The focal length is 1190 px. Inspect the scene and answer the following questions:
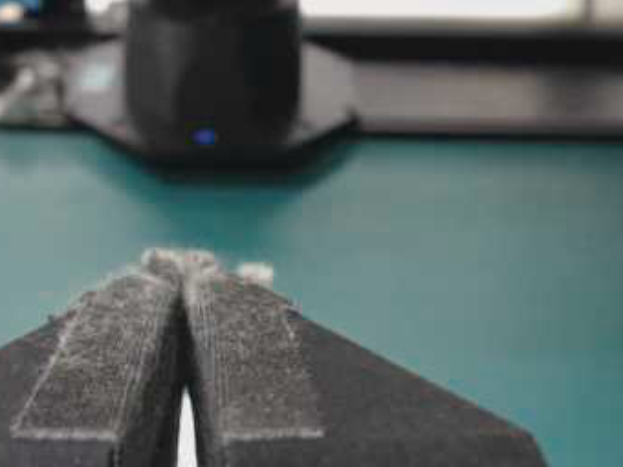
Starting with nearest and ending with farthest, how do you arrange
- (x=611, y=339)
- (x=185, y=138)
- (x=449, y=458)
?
1. (x=449, y=458)
2. (x=611, y=339)
3. (x=185, y=138)

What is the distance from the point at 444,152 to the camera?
0.806 m

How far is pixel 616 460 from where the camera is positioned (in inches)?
3.26

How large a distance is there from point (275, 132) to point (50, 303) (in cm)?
21.2

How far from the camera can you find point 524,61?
943 millimetres

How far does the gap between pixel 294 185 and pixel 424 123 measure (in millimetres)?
123

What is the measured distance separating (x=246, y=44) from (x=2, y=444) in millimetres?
672

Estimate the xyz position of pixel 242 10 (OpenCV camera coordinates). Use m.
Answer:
(-0.043, -0.140, 0.746)

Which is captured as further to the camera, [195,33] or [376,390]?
[195,33]

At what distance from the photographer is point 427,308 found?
2.131ft

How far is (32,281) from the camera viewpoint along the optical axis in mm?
651

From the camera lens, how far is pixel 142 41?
0.768 metres

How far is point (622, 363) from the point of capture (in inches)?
24.46

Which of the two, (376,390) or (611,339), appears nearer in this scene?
(376,390)

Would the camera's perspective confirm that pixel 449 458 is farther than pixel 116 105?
No

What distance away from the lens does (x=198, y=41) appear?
2.452 feet

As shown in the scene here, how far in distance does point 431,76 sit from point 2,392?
82.1cm

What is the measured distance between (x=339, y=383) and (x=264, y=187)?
0.653 m

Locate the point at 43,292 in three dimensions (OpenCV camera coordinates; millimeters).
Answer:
(-146, 32, 641)

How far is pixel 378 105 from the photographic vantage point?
85.3cm

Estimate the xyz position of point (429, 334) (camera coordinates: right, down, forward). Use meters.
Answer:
(0.061, 0.053, 0.630)

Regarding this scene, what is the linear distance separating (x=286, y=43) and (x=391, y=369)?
68.4 centimetres

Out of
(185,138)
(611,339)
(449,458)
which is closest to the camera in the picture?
(449,458)
